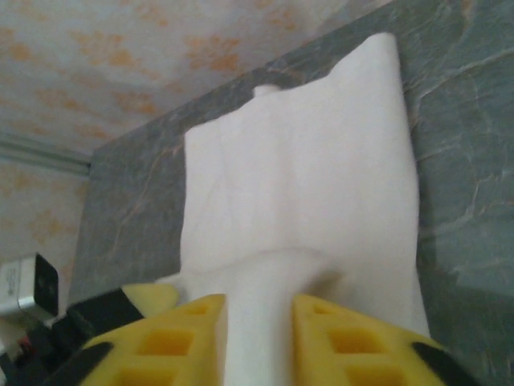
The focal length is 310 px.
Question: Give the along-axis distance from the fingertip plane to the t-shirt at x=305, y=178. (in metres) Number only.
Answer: 0.129

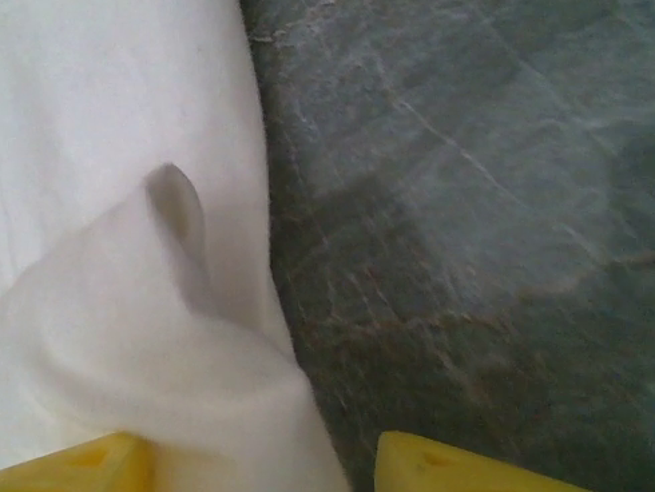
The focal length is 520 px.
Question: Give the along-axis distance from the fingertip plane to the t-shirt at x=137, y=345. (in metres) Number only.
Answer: 0.014

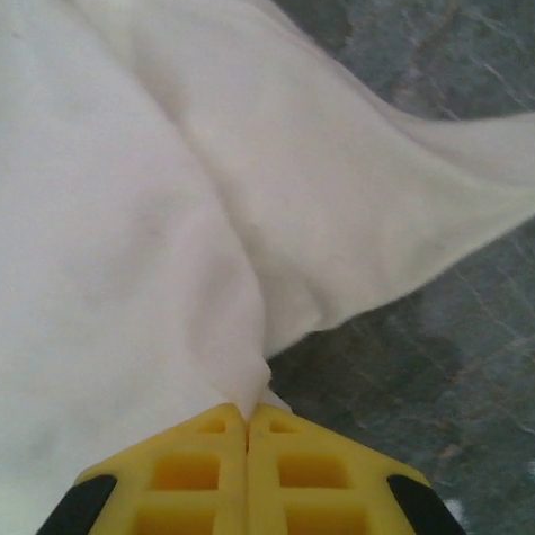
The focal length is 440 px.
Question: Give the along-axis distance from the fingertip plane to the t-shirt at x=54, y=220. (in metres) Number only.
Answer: 0.060

